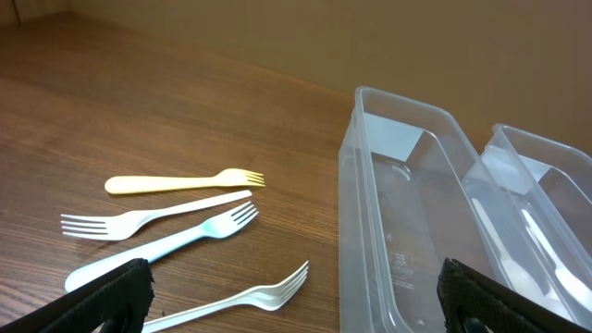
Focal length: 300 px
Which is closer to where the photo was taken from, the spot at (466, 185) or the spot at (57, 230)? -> The spot at (57, 230)
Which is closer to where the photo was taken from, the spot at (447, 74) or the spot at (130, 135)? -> The spot at (130, 135)
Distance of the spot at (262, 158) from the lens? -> 39 centimeters
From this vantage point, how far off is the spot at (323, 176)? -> 39 centimeters
